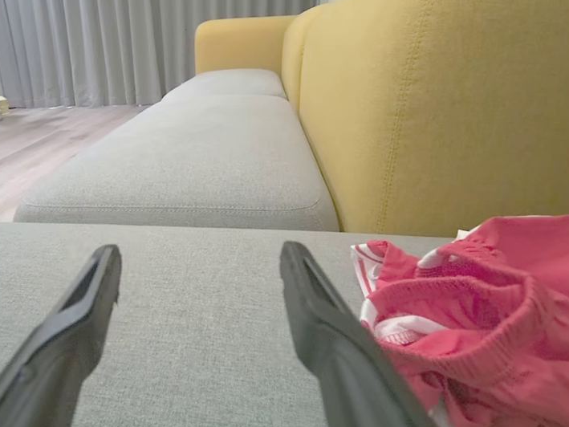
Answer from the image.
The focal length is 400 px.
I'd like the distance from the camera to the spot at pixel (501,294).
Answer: Roughly 21.2 centimetres.
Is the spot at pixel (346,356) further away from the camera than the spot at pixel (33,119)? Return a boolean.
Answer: False
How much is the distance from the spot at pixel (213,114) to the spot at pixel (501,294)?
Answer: Roughly 99.0 centimetres.
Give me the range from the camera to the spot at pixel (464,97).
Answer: Roughly 51.2 centimetres.
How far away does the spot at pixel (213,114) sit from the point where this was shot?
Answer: Roughly 110.0 centimetres.
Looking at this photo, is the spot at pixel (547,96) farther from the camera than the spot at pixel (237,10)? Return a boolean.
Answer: False
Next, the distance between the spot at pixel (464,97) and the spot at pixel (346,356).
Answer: Roughly 50.1 centimetres.
